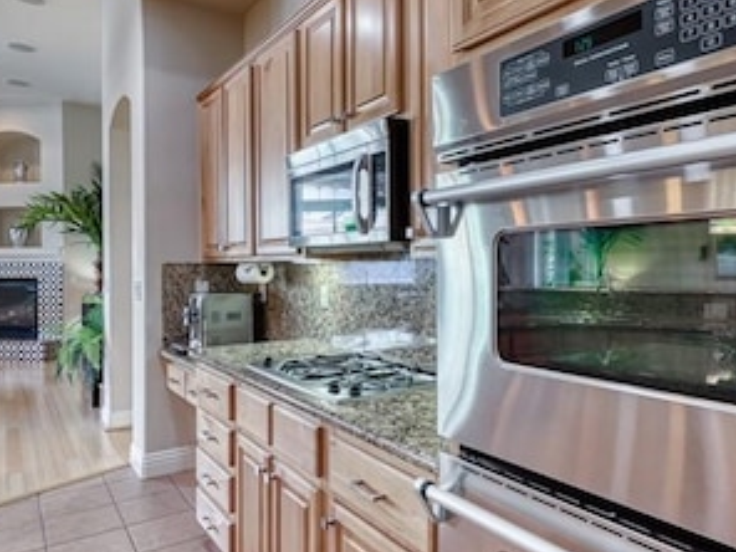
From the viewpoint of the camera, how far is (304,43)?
238cm

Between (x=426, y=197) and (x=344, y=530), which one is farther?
(x=344, y=530)

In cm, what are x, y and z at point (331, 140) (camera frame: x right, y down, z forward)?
(-12, -48, 210)

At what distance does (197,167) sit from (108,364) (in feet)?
5.82

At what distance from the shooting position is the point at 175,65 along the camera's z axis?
3741mm

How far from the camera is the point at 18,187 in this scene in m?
8.26

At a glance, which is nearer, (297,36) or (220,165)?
(297,36)

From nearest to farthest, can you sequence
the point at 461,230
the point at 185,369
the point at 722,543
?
the point at 722,543 < the point at 461,230 < the point at 185,369

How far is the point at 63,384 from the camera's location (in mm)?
6562

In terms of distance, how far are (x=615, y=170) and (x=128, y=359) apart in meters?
4.32

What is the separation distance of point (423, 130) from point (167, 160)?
7.85ft

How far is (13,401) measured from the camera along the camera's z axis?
19.0ft

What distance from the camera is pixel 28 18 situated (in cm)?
531

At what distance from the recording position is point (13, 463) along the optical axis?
405cm

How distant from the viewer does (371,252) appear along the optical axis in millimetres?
2382

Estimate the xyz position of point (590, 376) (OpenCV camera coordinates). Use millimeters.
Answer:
(343, 153, 895)

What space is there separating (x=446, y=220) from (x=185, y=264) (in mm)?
2923

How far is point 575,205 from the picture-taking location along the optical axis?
2.87 ft

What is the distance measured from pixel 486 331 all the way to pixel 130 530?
2628 mm

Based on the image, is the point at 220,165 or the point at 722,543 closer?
the point at 722,543

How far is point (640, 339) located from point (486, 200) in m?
0.34

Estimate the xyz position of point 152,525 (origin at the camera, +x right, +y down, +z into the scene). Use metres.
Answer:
(-1.05, 1.23, 3.04)

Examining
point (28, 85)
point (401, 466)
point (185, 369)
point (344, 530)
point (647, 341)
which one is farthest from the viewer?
point (28, 85)
